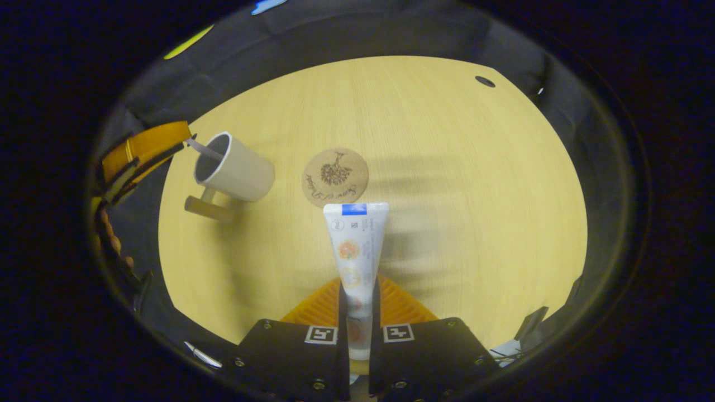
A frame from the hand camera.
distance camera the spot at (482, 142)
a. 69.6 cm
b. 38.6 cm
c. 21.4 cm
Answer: c. 21.4 cm
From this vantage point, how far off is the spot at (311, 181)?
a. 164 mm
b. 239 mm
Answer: b. 239 mm
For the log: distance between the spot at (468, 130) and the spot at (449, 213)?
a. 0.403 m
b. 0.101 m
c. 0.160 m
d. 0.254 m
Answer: c. 0.160 m
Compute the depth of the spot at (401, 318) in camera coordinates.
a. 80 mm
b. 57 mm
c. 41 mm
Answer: a. 80 mm
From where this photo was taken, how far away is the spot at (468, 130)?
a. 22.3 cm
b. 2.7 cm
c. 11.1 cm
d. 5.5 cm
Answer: a. 22.3 cm
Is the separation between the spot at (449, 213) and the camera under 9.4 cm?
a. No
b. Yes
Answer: a. No
